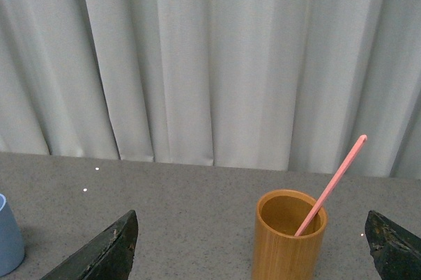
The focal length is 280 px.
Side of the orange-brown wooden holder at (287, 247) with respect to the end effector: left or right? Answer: Right.
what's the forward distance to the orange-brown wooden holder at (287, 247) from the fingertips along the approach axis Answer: 5.4 in.
